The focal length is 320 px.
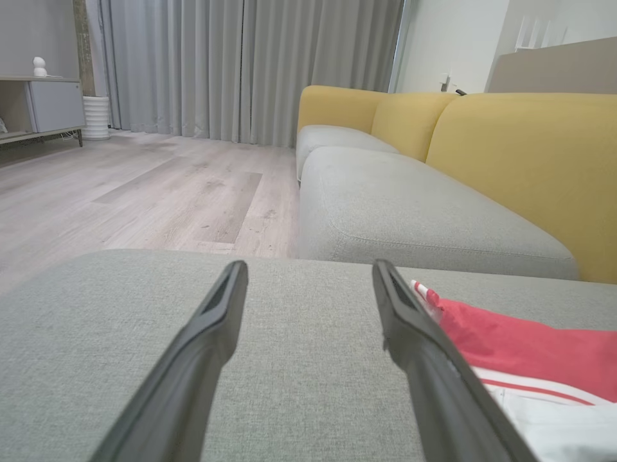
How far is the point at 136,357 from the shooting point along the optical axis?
224 mm

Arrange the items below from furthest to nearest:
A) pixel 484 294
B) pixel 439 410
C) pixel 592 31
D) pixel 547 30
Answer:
pixel 547 30
pixel 592 31
pixel 484 294
pixel 439 410

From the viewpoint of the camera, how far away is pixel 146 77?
3.20 metres

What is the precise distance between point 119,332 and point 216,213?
1.29m

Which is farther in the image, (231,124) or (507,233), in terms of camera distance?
(231,124)

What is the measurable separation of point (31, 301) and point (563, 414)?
1.416ft

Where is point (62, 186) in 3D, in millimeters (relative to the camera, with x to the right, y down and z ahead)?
(-1253, -228, 1572)

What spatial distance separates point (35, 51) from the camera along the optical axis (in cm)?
222.4

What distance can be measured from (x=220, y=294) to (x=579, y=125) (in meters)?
0.99

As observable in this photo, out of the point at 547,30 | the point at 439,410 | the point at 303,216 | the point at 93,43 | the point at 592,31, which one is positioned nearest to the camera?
the point at 439,410

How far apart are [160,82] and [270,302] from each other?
3.64m

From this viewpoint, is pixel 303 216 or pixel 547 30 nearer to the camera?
pixel 303 216

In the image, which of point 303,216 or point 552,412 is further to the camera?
point 303,216

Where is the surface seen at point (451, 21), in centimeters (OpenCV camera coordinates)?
(94.8, -139.4, 209.8)

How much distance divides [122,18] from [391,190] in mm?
3549

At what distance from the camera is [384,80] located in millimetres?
3353

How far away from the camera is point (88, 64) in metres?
2.57

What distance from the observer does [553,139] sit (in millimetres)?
821

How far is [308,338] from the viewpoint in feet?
0.84

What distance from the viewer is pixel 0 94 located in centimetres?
184.4

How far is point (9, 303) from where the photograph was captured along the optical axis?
0.28 metres

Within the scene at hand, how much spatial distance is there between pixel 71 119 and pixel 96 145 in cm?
32.1

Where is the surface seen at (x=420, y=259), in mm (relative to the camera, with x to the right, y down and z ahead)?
(210, 54, 591)
